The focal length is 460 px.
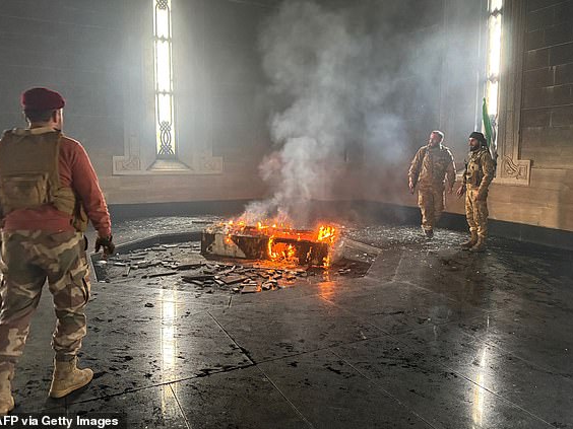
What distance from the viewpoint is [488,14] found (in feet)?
33.3

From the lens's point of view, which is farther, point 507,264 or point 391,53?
point 391,53

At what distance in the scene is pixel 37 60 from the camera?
37.4 ft

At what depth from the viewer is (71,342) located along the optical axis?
2960 millimetres

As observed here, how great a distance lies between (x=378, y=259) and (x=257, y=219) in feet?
16.5

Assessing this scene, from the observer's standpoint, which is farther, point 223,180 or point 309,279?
point 223,180

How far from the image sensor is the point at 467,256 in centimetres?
743

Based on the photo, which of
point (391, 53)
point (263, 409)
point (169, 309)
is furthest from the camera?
point (391, 53)

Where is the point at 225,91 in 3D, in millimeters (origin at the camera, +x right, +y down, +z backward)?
(-1816, -3641, -13554)

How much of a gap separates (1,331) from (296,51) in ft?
41.7

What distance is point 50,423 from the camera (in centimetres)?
264

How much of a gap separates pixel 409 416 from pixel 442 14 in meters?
10.8

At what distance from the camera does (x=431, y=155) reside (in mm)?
9159

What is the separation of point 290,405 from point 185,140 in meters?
11.4

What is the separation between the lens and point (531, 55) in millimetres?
8973

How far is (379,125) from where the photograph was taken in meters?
13.2

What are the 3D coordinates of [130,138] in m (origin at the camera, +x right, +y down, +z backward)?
(-4.25, -2.08, -12.56)

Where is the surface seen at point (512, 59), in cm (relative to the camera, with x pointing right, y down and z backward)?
(469, -322, -933)

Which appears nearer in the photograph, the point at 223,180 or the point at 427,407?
the point at 427,407

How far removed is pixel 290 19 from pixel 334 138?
3.84 meters

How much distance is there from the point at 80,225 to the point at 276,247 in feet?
15.6

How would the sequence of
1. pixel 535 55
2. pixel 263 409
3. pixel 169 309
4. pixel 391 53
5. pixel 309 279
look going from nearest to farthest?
pixel 263 409
pixel 169 309
pixel 309 279
pixel 535 55
pixel 391 53

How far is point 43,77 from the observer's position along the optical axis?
11.5 meters
